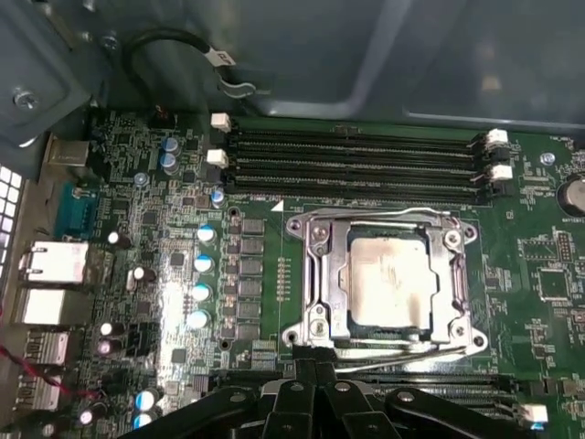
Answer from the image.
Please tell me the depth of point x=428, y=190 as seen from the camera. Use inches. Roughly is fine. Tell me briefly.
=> Measured from the camera, point x=428, y=190 is 8 in away.
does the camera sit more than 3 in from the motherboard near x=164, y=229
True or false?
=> true
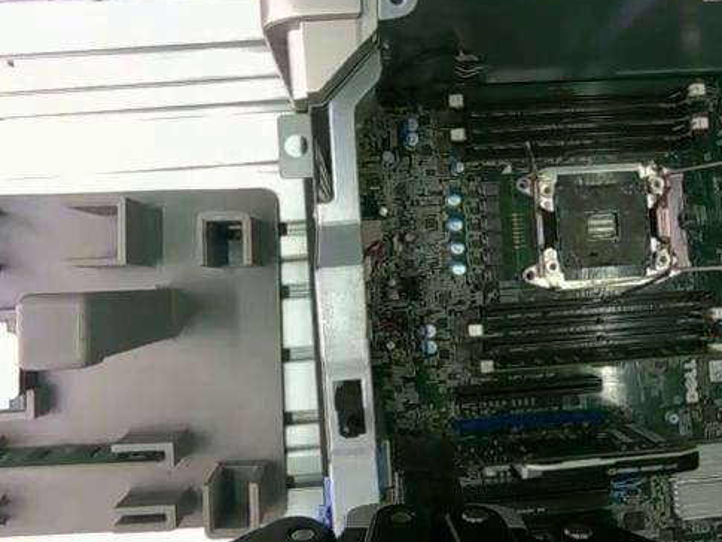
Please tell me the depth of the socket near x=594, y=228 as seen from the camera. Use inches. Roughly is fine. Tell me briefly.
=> Measured from the camera, the socket near x=594, y=228 is 14 in away.
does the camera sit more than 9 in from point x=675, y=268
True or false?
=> true
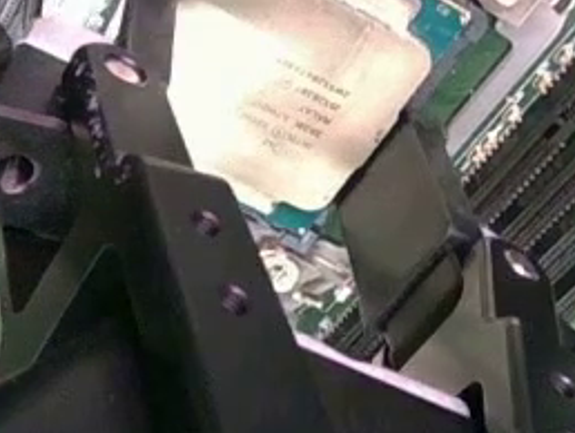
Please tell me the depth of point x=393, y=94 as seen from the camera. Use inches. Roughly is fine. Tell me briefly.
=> Measured from the camera, point x=393, y=94 is 6 in away.
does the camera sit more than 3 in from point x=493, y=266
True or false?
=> true
